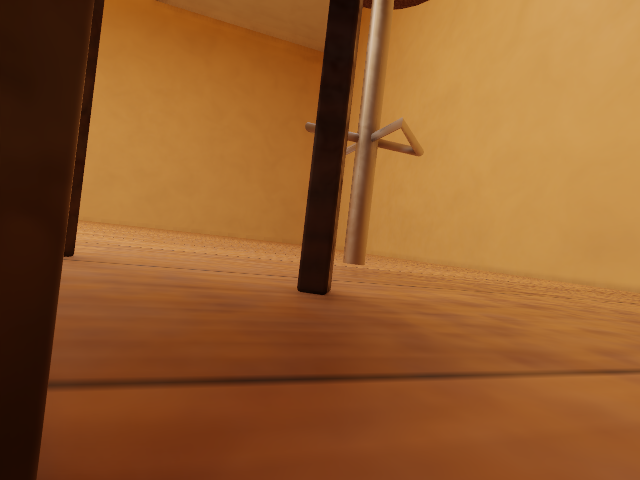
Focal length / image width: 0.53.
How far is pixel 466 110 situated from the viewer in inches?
103.20

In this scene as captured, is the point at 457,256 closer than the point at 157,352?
No

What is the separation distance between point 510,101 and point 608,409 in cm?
254.8

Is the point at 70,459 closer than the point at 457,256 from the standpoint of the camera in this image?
Yes

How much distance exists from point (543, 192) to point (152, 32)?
5579mm

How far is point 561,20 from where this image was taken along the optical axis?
77.60 inches

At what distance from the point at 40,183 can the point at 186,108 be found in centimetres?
593.2

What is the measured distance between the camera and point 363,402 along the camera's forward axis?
0.431ft

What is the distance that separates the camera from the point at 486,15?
2.533 meters

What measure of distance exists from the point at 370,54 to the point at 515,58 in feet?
6.571

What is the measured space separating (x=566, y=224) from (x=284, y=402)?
213.1cm

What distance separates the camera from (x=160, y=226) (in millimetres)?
5225

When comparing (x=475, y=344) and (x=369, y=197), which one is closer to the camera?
(x=475, y=344)

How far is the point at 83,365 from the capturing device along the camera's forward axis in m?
0.136

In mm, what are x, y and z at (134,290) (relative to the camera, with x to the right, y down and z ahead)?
(-157, 43, 297)

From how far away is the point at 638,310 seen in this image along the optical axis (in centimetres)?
65.3

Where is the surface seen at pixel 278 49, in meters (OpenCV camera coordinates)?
(-0.677, -3.107, 5.731)

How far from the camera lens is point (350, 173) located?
14.938 ft

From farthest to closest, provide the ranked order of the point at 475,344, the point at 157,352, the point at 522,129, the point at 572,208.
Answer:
the point at 522,129, the point at 572,208, the point at 475,344, the point at 157,352

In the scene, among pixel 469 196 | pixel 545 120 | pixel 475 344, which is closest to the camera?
pixel 475 344

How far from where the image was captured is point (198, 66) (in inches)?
210.06

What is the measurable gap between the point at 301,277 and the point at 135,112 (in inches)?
224.19

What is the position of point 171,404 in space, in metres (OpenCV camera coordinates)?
(-0.048, 0.053, 0.114)
